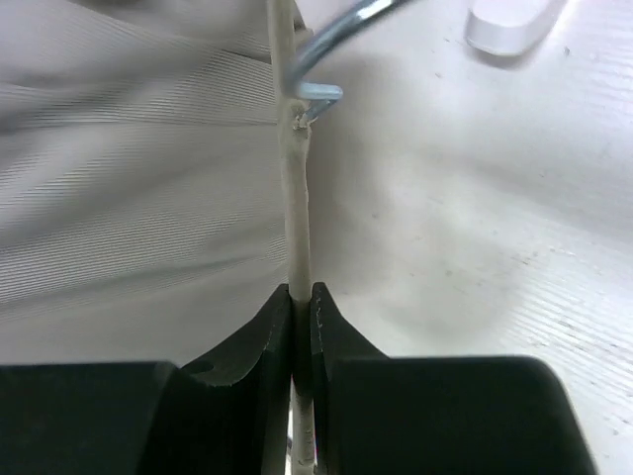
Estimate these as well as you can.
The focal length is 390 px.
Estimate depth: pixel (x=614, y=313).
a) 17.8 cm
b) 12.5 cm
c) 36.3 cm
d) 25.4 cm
a)
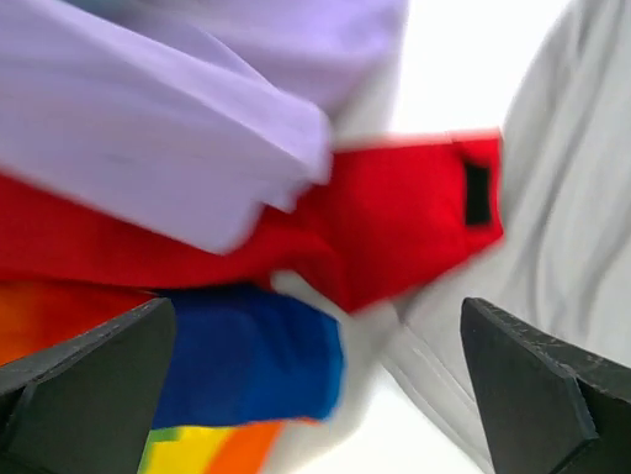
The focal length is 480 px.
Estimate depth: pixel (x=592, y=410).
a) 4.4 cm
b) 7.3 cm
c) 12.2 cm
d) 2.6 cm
b)
